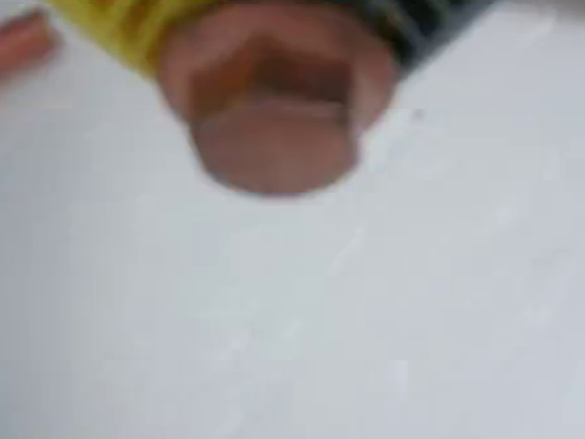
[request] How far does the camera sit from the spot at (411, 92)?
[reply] About 8.8 in.
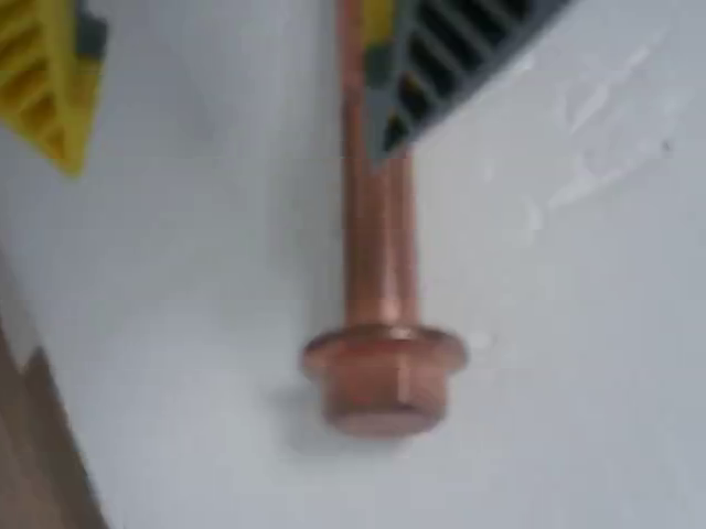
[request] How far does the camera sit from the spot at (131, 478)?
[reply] About 6.4 in.
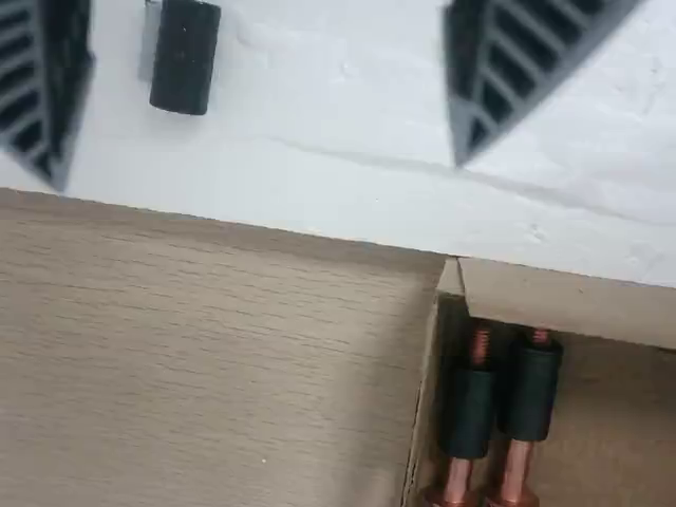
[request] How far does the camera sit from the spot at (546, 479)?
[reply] About 10.2 in.
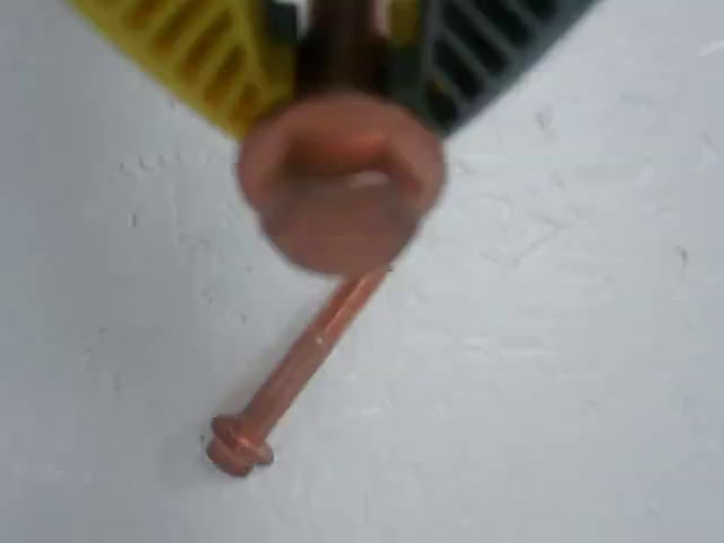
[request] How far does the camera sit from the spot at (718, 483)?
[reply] About 8.6 in.
